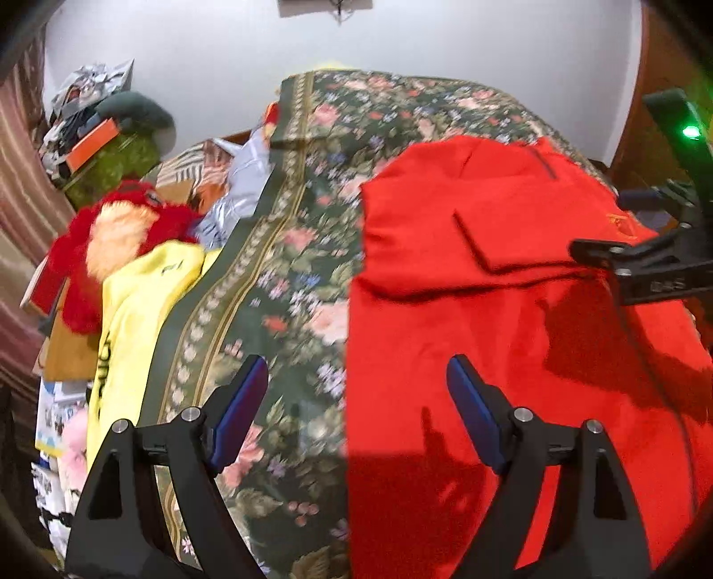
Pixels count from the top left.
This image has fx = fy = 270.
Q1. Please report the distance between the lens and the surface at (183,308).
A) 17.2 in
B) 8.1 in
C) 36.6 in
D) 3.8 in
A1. B

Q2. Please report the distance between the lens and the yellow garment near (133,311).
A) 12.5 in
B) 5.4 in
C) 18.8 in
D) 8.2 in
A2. D

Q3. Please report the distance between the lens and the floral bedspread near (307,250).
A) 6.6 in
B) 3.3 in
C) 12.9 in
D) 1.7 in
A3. C

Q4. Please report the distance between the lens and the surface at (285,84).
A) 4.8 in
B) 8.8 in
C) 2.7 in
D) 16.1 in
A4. D

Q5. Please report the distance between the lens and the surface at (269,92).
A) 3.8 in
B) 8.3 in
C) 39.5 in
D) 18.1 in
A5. C

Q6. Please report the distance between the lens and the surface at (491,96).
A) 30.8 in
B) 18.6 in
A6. B

